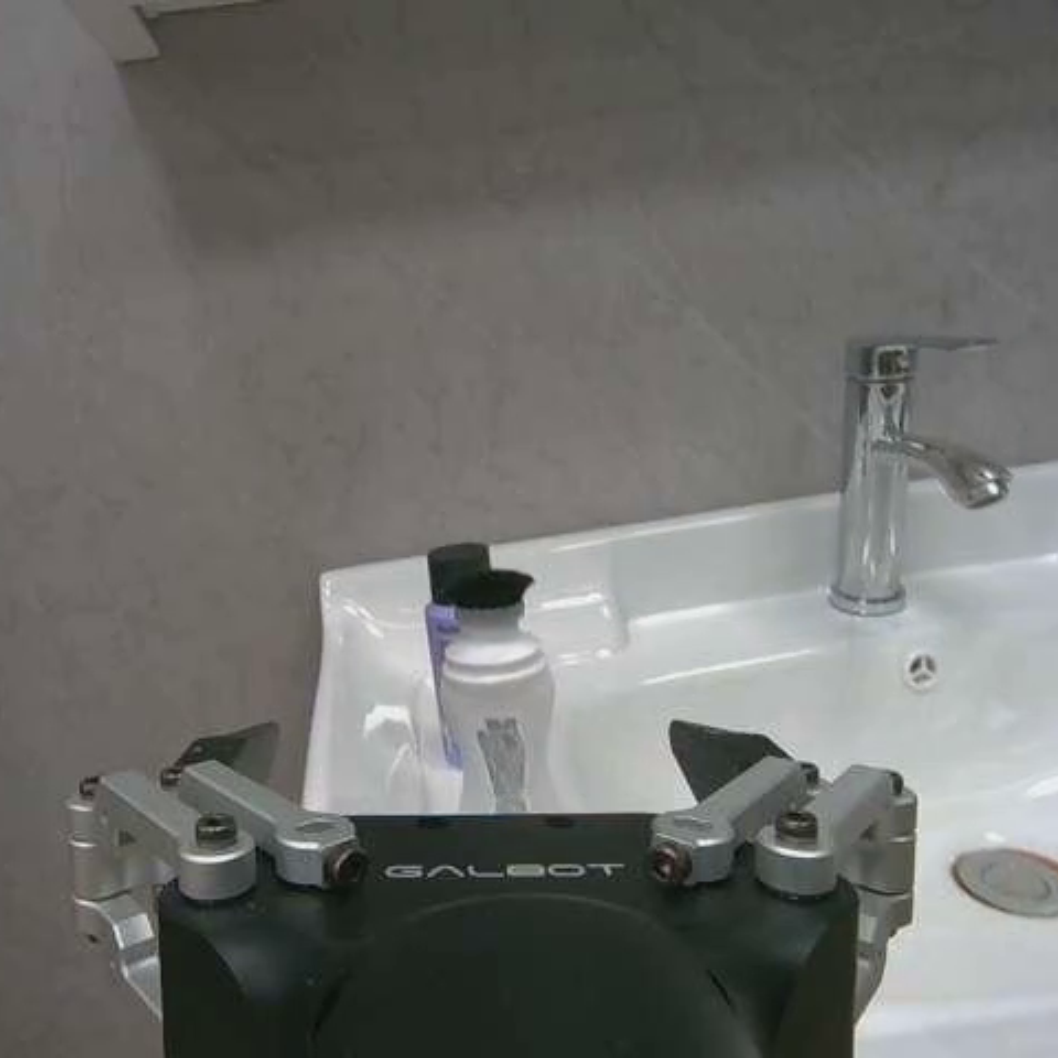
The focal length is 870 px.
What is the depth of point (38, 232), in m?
0.59
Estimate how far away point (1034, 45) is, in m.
0.62
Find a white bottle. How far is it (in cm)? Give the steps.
Location: (499, 684)
Opposite edges: (441, 693), (554, 691)
Apparent size = √((554 − 441)² + (693 − 691)²) = 113 px
Real size ≈ 4.3 cm
Distance from the camera = focal length × real size / apparent size = 870 × 4.3 / 113 = 33.1 cm
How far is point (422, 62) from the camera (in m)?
0.58
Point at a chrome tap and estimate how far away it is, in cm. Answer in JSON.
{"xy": [880, 364], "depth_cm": 57.1}
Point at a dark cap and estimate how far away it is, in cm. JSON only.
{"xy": [494, 589], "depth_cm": 33.1}
